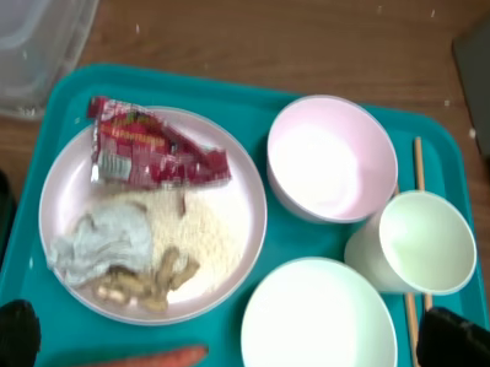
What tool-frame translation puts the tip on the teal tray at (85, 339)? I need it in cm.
left by 11.0 / down by 17.0 / forward by 14.8
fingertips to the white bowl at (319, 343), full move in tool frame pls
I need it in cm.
right by 7.5 / down by 19.3 / forward by 16.5
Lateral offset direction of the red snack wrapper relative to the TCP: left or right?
left
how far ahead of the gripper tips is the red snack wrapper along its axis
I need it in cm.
25.0
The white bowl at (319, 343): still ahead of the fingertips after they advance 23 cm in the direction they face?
no
